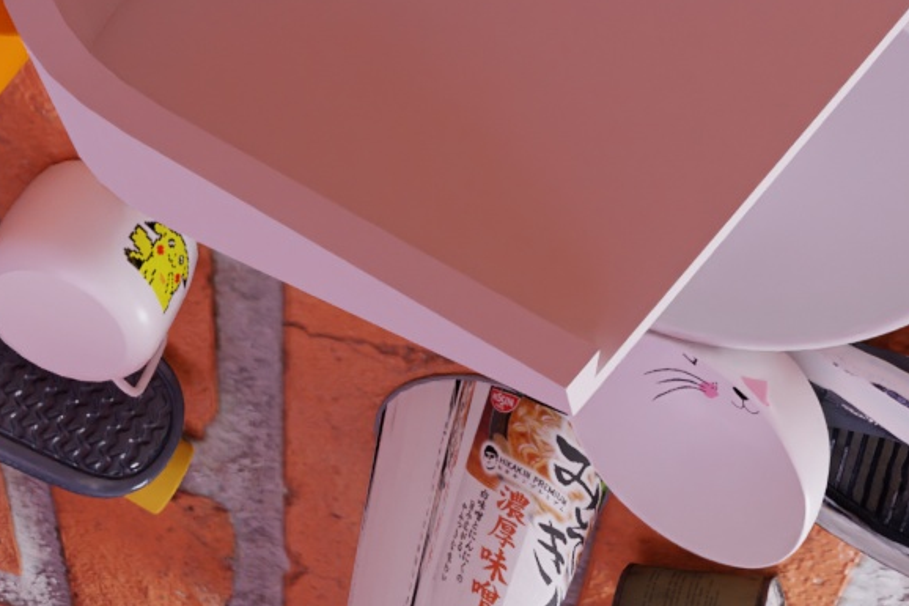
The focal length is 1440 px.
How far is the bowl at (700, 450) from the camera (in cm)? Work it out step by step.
Endpoints: (573, 432), (828, 432)
True size: about 10.5 cm
Apparent size = 828 - 573 = 255 px
Distance = focal length * true size / apparent size = 1440 * 10.5 / 255 = 59.3 cm
